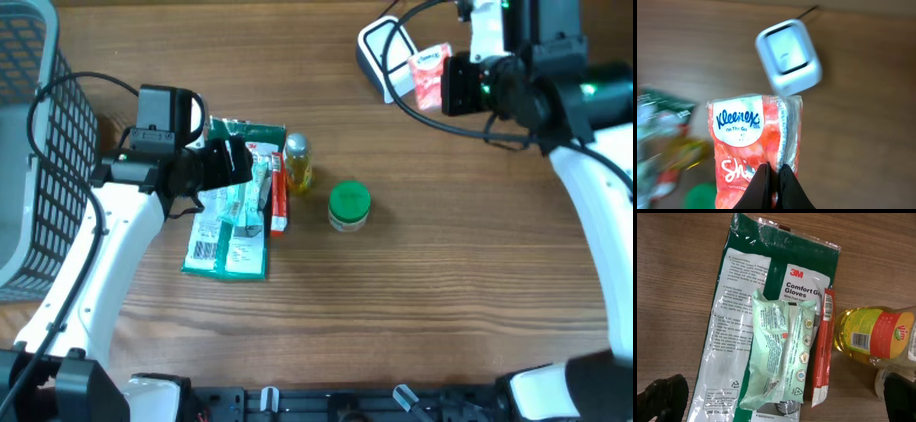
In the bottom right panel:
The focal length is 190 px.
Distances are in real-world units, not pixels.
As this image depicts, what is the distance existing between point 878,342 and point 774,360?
100mm

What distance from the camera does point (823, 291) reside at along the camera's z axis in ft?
0.761

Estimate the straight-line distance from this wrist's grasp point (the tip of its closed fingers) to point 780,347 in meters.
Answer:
0.096

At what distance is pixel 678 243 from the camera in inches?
8.50

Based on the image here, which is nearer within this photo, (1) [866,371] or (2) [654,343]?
(2) [654,343]

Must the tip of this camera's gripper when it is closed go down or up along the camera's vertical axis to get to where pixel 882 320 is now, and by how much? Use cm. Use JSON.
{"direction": "up", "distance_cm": 3.1}

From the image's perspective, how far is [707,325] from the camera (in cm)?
21.1

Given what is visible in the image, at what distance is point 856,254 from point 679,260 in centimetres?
22.4

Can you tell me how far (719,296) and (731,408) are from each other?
0.126m

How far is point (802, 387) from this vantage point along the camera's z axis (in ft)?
0.643

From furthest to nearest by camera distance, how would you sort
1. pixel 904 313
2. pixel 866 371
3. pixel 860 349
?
pixel 866 371
pixel 860 349
pixel 904 313

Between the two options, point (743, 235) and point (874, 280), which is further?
point (874, 280)

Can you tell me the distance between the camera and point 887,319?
0.542ft

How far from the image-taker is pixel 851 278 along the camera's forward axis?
0.255 m

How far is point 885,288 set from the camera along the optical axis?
265 mm

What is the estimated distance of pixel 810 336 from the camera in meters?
0.207

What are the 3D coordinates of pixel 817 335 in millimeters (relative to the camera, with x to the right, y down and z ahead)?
(51, 23, 231)

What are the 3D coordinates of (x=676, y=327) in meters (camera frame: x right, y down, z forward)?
(-0.112, 0.011, 0.216)

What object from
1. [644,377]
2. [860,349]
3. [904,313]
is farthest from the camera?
[644,377]

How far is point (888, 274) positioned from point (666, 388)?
296 millimetres

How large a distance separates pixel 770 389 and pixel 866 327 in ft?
0.375

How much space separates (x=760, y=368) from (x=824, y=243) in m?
0.173

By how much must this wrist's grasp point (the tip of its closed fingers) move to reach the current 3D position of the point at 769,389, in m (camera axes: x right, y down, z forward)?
(-0.011, 0.038, 0.094)

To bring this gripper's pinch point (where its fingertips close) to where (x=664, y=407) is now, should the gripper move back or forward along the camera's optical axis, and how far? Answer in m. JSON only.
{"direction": "back", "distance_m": 0.017}

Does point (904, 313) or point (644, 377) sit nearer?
point (904, 313)

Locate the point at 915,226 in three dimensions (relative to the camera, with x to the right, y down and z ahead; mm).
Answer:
(212, -140, 275)

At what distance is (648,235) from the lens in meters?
0.211
